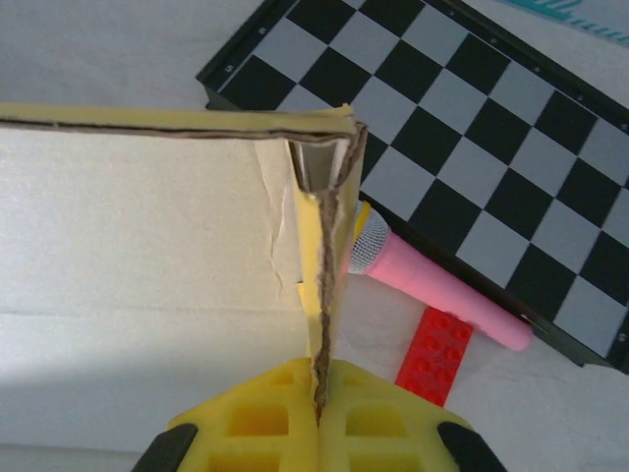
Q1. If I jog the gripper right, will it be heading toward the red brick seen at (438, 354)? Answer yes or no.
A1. yes

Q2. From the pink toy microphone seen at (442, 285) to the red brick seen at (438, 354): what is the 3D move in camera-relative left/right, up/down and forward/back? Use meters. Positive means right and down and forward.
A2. [-0.002, 0.048, 0.001]

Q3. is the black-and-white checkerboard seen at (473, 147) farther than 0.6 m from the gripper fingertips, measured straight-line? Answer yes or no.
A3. no

